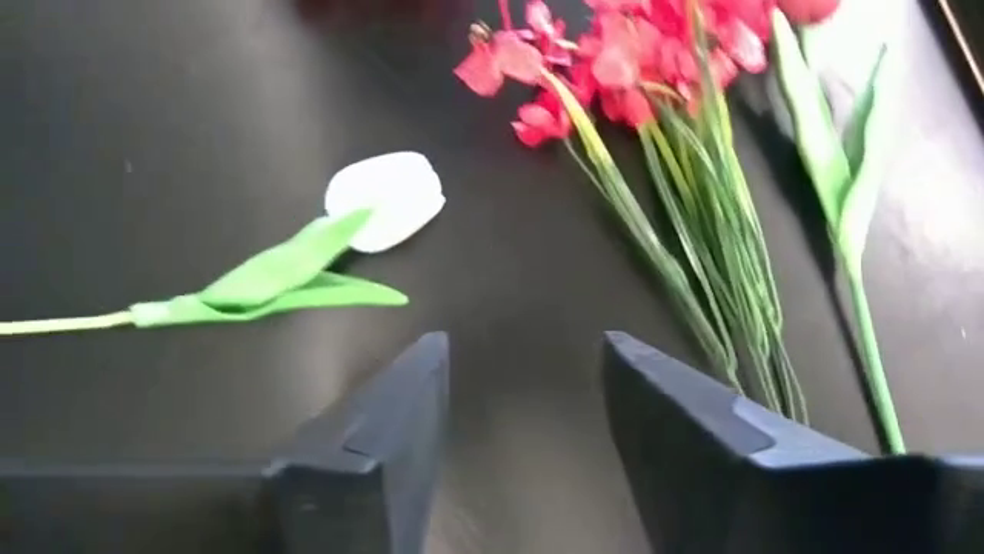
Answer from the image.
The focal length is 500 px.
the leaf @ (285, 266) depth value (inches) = 7.4
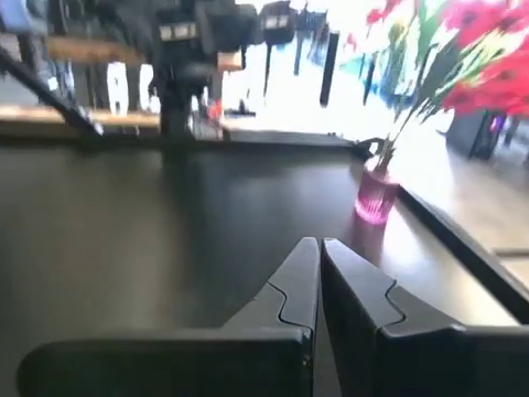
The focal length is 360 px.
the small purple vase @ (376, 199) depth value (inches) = 19.4
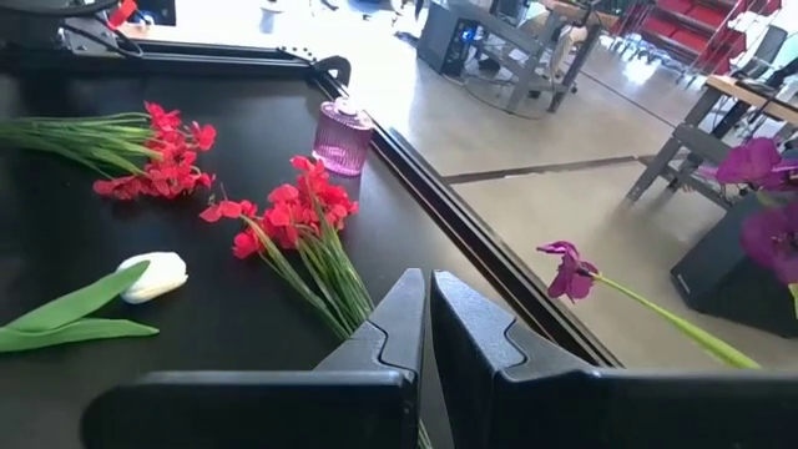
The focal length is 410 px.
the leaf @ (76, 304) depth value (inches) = 10.1
